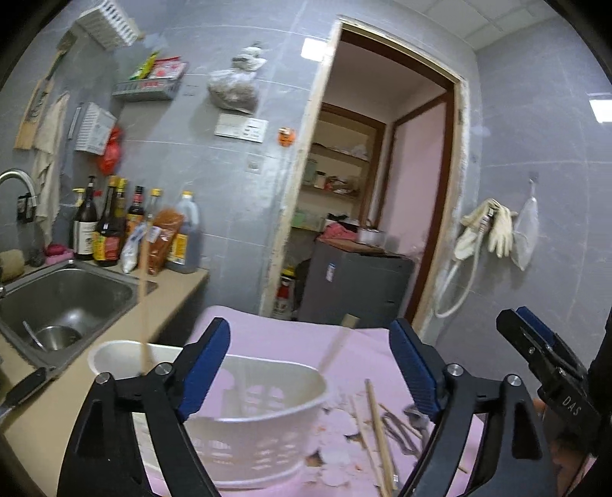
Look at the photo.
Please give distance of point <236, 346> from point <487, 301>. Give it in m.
The distance is about 0.946 metres.
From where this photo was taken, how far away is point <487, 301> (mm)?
Its depth is about 754 millimetres.
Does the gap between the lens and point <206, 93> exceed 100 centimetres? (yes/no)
no
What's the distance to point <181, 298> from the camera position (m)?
Looks like 0.508 metres.
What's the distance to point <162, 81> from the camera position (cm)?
Maybe 50.3 centimetres.
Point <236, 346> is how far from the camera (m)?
About 0.384 metres.
